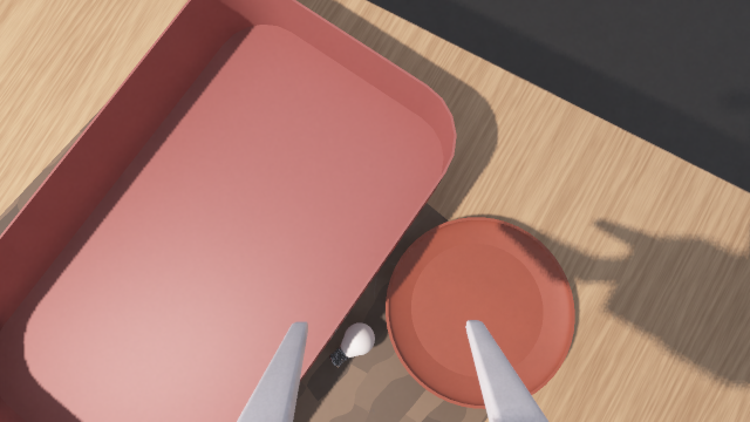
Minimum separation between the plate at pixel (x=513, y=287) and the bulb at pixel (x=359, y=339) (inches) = 0.4 inches
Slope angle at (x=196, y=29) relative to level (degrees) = 90 deg
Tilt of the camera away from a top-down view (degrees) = 8 deg
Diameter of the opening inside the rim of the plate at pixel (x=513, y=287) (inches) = 5.6 inches
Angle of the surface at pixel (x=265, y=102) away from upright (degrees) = 90 deg
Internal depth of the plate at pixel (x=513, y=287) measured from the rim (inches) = 0.4 inches
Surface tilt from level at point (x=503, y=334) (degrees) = 0 deg
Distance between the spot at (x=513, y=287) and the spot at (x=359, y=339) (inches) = 5.2 inches
